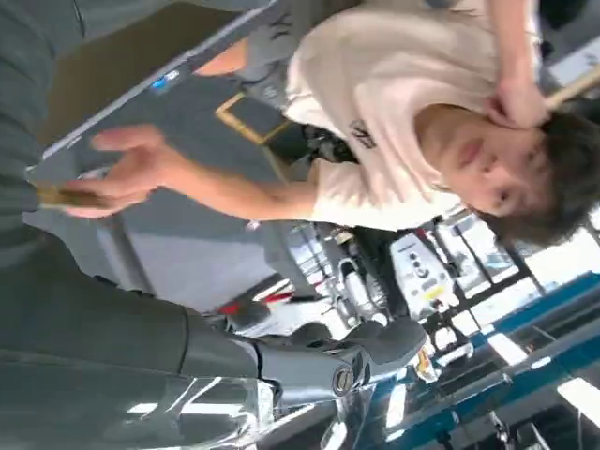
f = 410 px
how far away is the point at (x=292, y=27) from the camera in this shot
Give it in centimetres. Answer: The depth is 86.4 cm.
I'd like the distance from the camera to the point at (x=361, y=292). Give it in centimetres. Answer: Approximately 187.9 cm.
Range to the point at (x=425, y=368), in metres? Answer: Around 1.880 m.
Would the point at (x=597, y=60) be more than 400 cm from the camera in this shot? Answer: no
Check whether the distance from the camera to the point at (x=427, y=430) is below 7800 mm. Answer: yes
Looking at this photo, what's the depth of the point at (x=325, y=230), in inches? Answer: 80.4 in.
